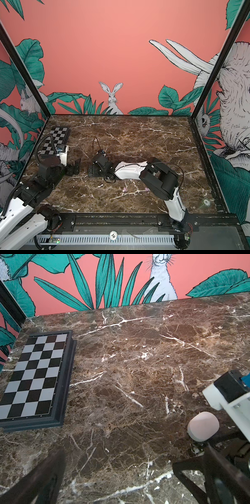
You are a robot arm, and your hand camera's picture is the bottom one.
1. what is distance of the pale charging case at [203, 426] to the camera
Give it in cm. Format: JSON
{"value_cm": 26.3}
